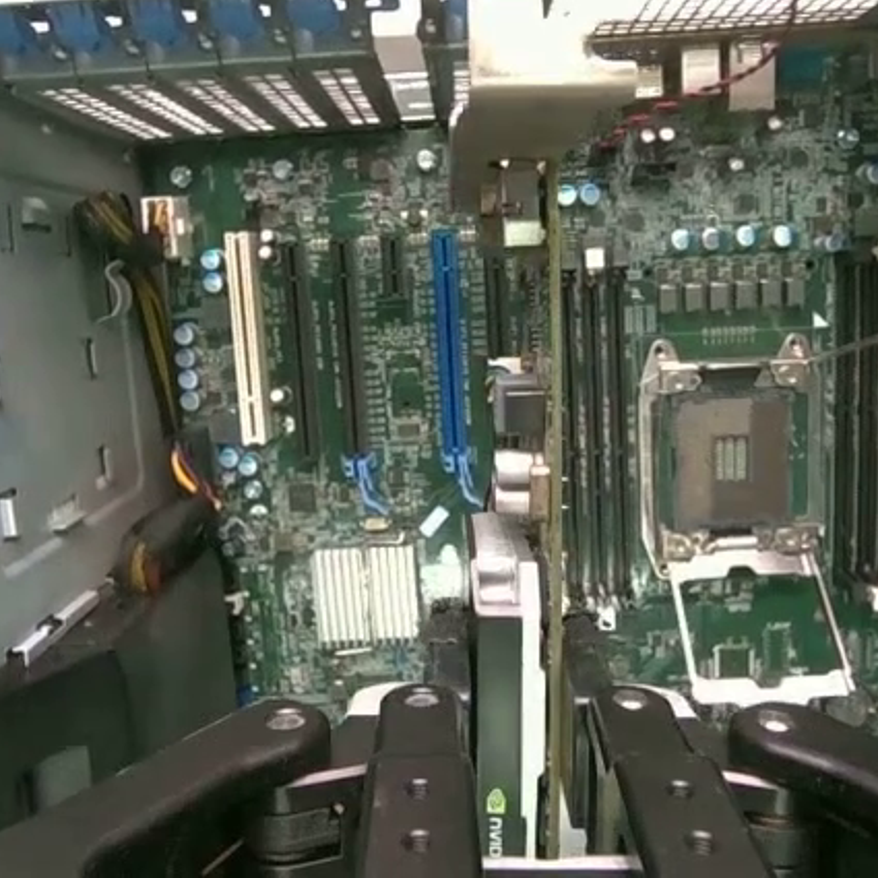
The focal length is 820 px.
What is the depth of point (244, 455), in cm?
34.1
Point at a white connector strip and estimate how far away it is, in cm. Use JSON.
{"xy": [244, 352], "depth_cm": 32.7}
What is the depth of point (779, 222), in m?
0.33
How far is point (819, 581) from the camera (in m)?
0.33
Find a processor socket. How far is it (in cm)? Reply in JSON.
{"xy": [732, 455], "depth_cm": 34.3}
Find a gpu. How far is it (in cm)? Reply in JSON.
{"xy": [515, 653], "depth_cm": 13.0}
